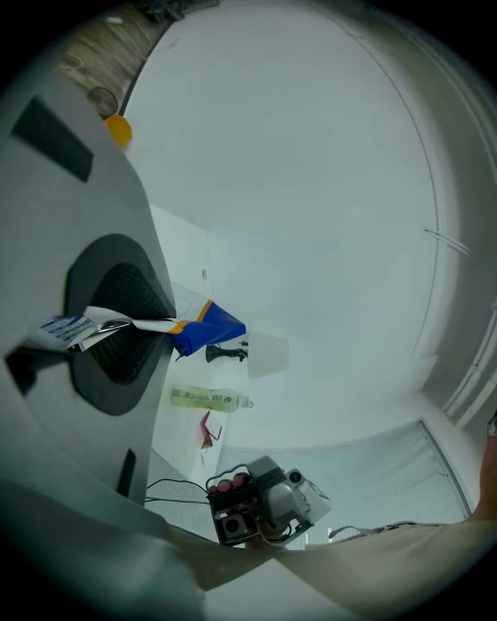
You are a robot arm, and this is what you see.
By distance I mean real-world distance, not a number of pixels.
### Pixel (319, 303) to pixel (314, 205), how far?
44.5 cm.

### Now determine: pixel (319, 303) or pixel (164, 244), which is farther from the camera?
Pixel (319, 303).

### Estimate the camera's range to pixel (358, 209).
48.7 cm.

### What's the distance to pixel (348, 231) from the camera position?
53.2 cm.

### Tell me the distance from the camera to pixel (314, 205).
51.5 cm.

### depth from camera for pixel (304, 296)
66.1 cm.

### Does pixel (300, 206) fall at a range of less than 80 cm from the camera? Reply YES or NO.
YES.

